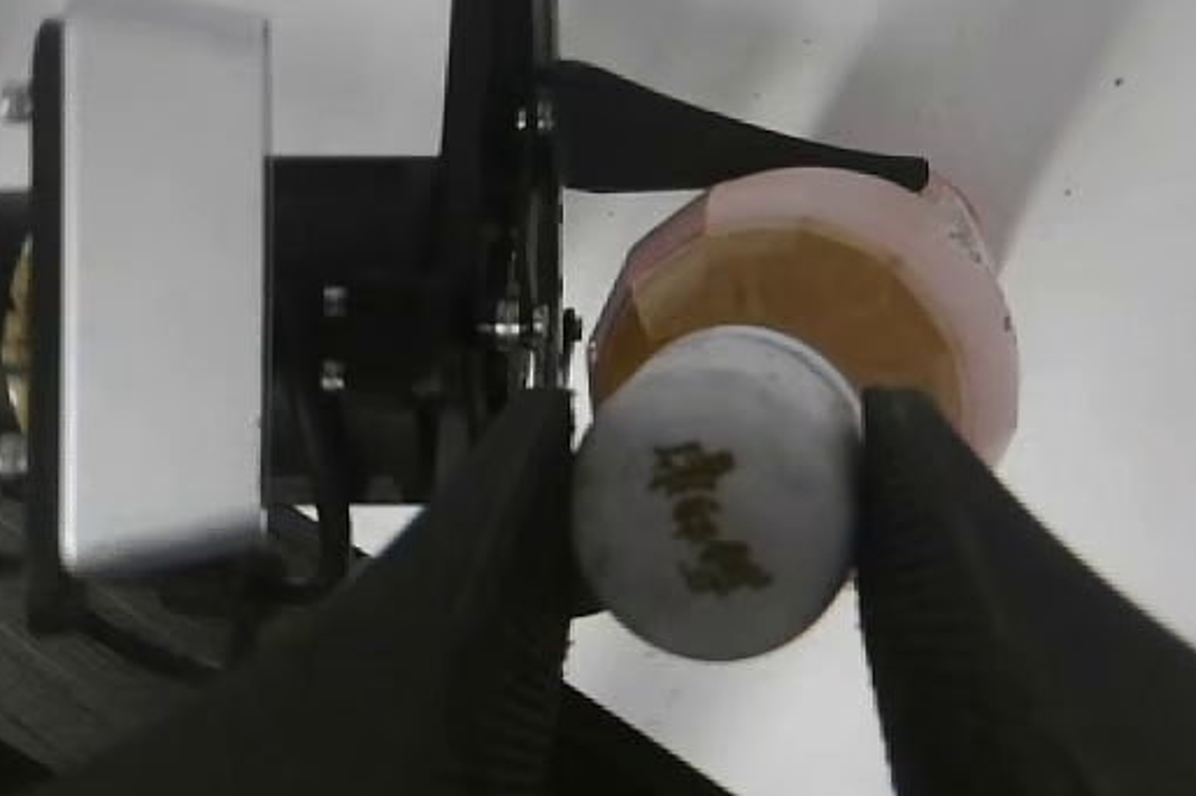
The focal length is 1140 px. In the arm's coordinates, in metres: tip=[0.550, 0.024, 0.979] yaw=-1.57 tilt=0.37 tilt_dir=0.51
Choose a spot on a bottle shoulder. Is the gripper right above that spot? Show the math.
Bottle shoulder: pixel (913, 294)
Spot straight below the gripper: (723, 476)
Offset right in the image ≈ 0.019 m
Offset up in the image ≈ 0.015 m
Image right, in the arm's axes = (cos(yaw), sin(yaw)) = (cos(-1.57), sin(-1.57)) = (0.001, -1.000)
Image up, in the arm's axes = (-sin(yaw), cos(yaw)) = (1.000, 0.001)
Move = offset right × image right + offset up × image up = 0.019 × (0.001, -1.000) + 0.015 × (1.000, 0.001) = (0.015, -0.019) m
New position = tip + move = (0.550, 0.024) + (0.015, -0.019) = (0.565, 0.005) m
Length of the move = √(0.015² + (-0.019)²) = 0.024 m
Lined up (within 0.02 m)? 0.024 ≥ 0.02, so no
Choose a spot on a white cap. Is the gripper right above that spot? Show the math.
White cap: pixel (717, 494)
Spot straight below the gripper: (723, 476)
Offset right in the image ≈ 0.002 m
Offset up in the image ≈ 0.003 m
Image right, in the arm's axes = (cos(yaw), sin(yaw)) = (cos(-1.57), sin(-1.57)) = (0.001, -1.000)
Image up, in the arm's axes = (-sin(yaw), cos(yaw)) = (1.000, 0.001)
Move = offset right × image right + offset up × image up = 0.002 × (0.001, -1.000) + 0.003 × (1.000, 0.001) = (0.003, -0.002) m
New position = tip + move = (0.550, 0.024) + (0.003, -0.002) = (0.553, 0.022) m
Length of the move = √(0.003² + (-0.002)²) = 0.004 m
Lined up (within 0.02 m)? 0.004 < 0.02, so yes
